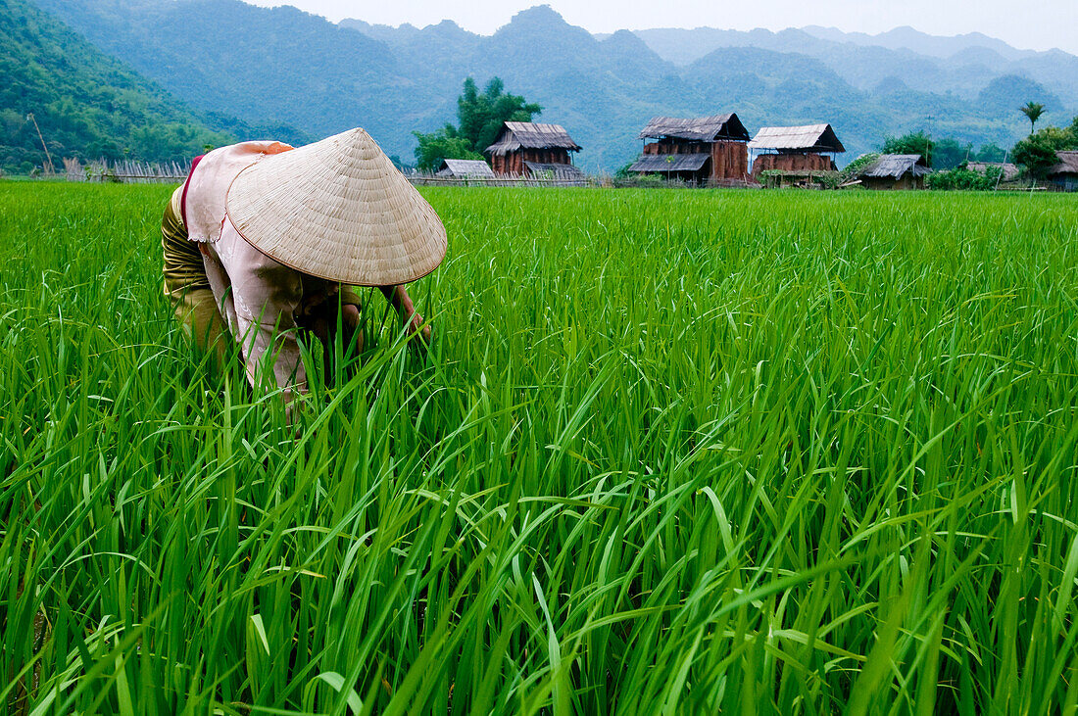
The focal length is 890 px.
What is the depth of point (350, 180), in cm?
165.2
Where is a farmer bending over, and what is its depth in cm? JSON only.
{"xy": [292, 246], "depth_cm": 161.1}
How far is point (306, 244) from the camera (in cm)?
161.5
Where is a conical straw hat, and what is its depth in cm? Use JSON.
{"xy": [338, 214], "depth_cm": 163.4}
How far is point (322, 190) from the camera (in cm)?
163.4
